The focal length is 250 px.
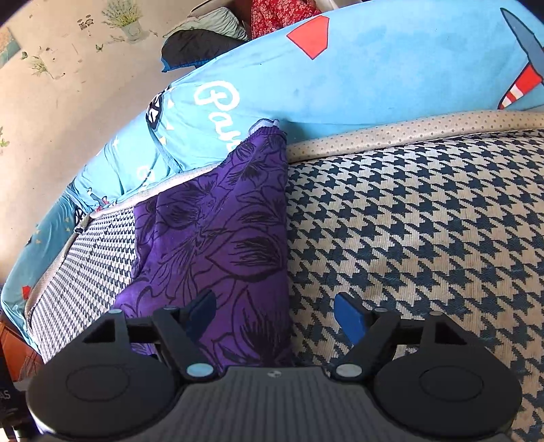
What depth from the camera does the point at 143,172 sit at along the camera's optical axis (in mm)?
536

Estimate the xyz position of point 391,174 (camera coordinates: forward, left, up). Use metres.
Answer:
(0.225, -0.115, 0.061)

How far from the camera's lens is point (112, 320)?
0.075 metres

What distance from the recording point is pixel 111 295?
14.47 inches

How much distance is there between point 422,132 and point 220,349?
28.9cm

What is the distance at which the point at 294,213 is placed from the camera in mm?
259

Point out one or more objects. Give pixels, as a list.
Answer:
- dotted beige edge band (408, 131)

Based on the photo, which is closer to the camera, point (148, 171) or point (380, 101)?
point (380, 101)

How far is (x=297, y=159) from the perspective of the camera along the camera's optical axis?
32.3cm

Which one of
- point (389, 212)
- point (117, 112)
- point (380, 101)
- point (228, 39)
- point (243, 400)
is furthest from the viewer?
point (117, 112)

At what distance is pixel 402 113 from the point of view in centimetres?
25.0

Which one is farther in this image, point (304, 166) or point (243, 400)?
point (304, 166)

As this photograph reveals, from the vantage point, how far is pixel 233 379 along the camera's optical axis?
0.175 ft

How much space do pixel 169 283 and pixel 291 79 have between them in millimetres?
285

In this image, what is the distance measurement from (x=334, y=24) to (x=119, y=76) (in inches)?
62.37

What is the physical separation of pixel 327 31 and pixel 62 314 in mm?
775

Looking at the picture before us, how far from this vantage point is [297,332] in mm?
181

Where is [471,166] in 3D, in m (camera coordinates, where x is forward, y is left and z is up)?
(0.178, -0.186, 0.066)
